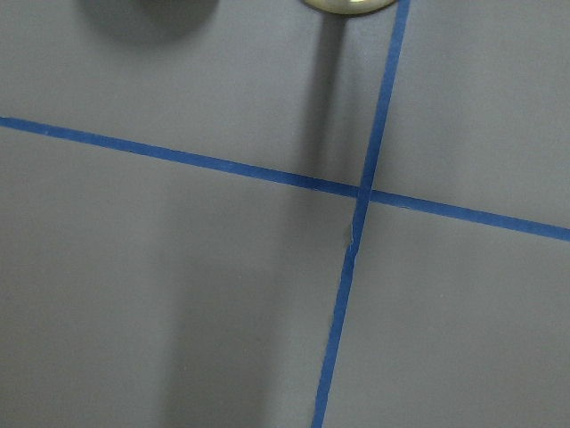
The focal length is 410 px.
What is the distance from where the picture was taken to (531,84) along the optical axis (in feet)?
1.119

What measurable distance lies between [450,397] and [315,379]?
0.110m

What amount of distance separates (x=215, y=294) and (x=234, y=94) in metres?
0.173

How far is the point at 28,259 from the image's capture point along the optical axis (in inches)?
14.38

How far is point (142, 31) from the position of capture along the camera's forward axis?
0.366m

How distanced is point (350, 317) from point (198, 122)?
21.2 centimetres

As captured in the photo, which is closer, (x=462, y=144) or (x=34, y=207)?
(x=462, y=144)

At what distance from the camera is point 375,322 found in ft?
1.125

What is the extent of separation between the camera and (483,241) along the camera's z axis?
33.9 centimetres

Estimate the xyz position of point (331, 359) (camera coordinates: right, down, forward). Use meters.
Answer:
(0.038, 0.123, 0.344)

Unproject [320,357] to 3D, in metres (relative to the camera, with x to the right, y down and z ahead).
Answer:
(0.029, 0.121, 0.345)

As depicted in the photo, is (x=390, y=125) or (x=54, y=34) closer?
(x=390, y=125)

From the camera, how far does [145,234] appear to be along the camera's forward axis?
1.178 ft

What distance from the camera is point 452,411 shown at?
336mm

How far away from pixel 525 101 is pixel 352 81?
144 mm

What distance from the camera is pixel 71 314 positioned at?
0.361 metres

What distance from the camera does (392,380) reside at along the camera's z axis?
34.0 centimetres

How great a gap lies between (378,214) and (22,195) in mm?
314

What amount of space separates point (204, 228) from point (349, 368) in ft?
0.557

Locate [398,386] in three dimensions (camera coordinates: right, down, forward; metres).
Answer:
(0.093, 0.143, 0.340)

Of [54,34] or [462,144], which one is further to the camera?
[54,34]
